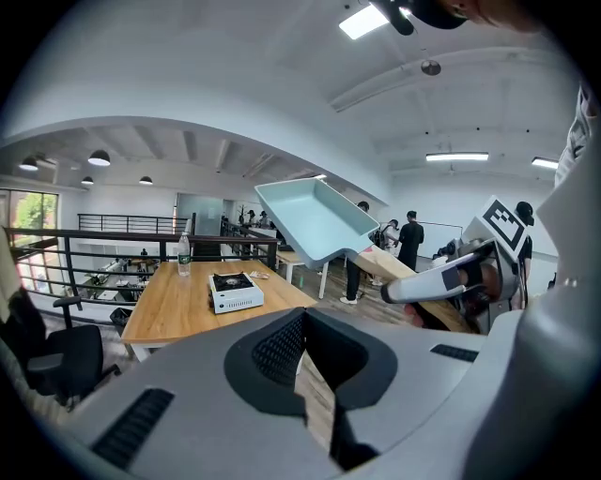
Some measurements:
1. Let me know how far beyond the raised pan at (315, 221) the stove at (234, 291) sits along the viewing direction. Tell me briefly.
Around 407 mm, I think.
2. Please tell me the depth of the bottle at (184, 252) as seen from the camera. Tell me briefly.
Around 850 mm.
3. How far off is the point at (310, 256) from whoever took this picture? Tell me briefly.
180 mm.
4. Guess how far the point at (330, 206) is from the lens. Tell me briefly.
About 315 mm from the camera.
5. Determine the distance from the raised pan at (315, 221) to the stove at (234, 291). Tell me briefly.
The distance is about 642 mm.
6. Order the point at (224, 312) and the point at (345, 283) by distance to the camera: which is closest? Tell me briefly.
The point at (224, 312) sits closer.
7. what is distance of the point at (285, 178) to the camera
Tell me briefly.
Somewhere near 5773 mm.
8. How much distance separates the camera from the point at (206, 164)? Tell me briefly.
Its depth is about 4853 mm.
